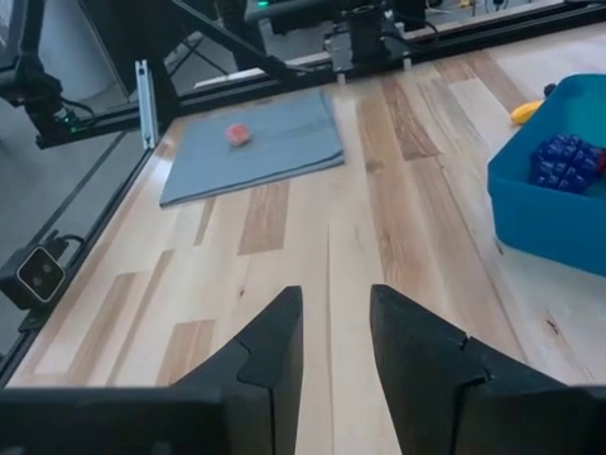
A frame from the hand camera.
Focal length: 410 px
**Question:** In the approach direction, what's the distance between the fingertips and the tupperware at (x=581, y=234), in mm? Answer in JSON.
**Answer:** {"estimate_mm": 156}

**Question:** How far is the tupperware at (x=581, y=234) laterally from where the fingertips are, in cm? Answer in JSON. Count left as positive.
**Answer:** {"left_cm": -17.8}

